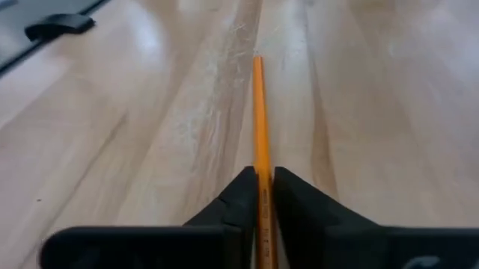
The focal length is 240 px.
How far away from the viewer does the orange pencil at pixel (266, 232) sit in metres?

0.089

How far is the orange pencil at pixel (266, 232) from the tool's pointing line, up or down, in the wrist camera image in metres?

down: 0.009

